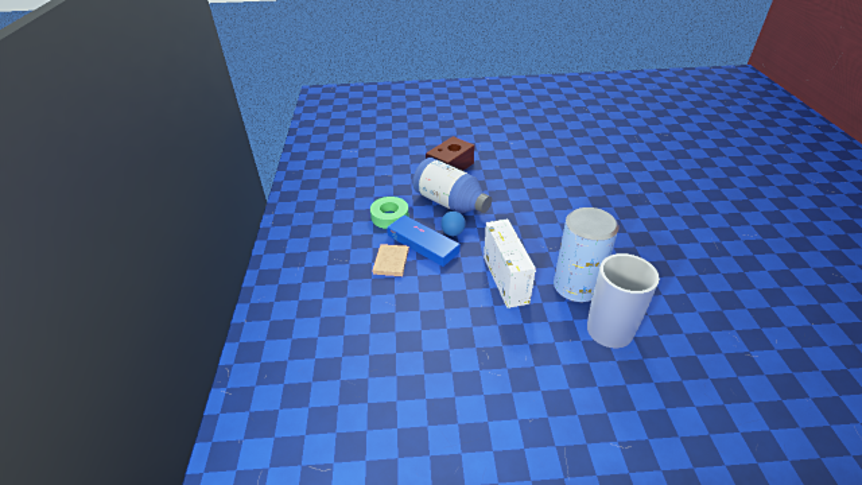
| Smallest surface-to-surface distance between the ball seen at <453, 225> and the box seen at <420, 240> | 11 millimeters |
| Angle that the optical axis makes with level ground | 41 degrees |
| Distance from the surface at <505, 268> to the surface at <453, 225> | 146 millimeters |
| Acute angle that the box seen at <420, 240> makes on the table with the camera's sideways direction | 40 degrees |
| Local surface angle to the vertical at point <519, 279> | 0 degrees |
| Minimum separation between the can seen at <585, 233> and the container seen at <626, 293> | 17 millimeters |
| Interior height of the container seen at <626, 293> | 99 millimeters |
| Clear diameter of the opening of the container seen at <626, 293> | 60 millimeters |
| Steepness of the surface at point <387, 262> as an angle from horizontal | 0 degrees |
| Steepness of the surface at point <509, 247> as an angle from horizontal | 0 degrees |
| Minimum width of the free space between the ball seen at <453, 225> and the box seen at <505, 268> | 55 millimeters |
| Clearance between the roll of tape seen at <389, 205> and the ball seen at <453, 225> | 64 millimeters |
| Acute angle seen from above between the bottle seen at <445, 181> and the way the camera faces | 48 degrees |
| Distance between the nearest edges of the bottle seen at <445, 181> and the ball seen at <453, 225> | 14 millimeters |
